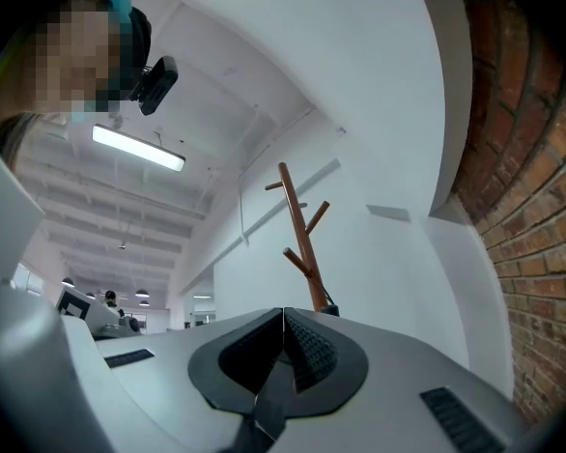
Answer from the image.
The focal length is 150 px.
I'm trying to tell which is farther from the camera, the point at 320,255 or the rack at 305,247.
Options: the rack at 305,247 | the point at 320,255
the point at 320,255
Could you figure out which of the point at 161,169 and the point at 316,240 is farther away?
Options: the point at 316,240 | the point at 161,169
the point at 161,169
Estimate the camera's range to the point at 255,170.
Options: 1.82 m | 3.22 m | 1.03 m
1.82 m
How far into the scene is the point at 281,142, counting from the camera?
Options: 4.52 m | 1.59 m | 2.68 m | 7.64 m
1.59 m
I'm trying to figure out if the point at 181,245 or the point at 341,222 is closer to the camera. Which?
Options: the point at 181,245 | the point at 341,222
the point at 341,222
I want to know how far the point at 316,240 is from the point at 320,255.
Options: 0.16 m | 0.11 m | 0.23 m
0.11 m
